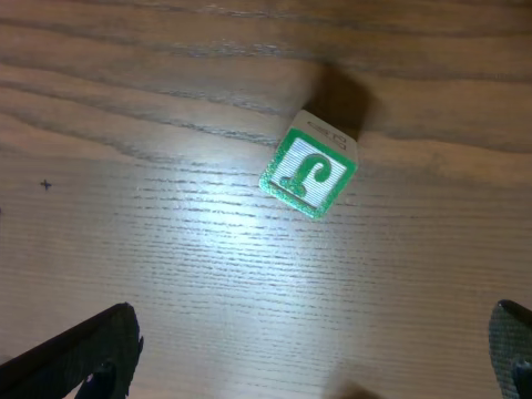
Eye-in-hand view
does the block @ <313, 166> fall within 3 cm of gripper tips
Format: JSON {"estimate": false}
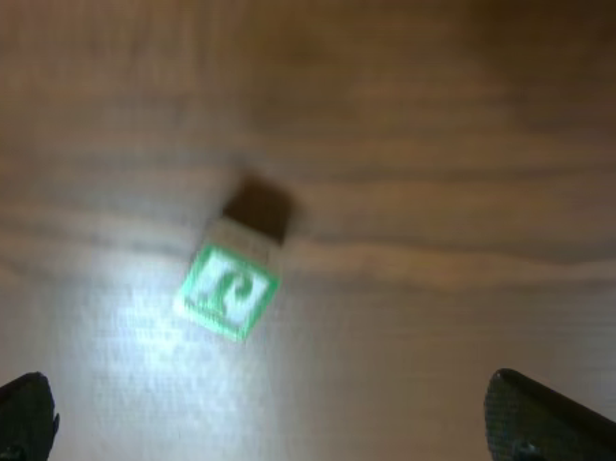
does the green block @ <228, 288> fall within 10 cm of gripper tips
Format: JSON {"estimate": true}
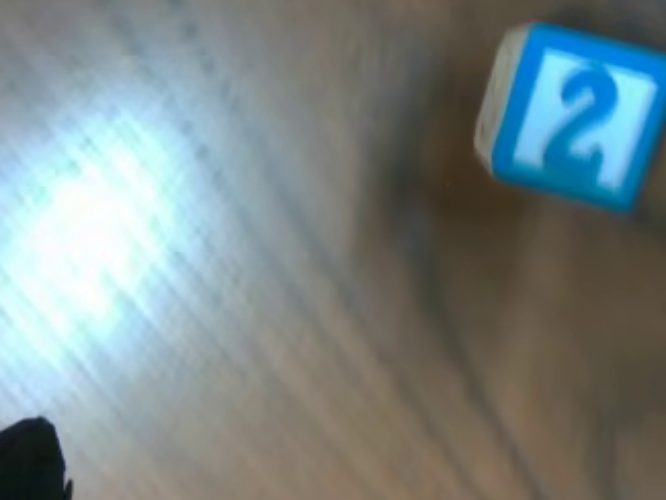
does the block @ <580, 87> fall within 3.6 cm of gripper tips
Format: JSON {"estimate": false}
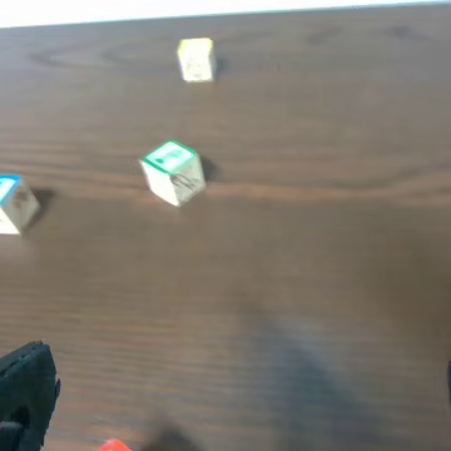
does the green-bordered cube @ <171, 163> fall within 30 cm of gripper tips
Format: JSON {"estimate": true}
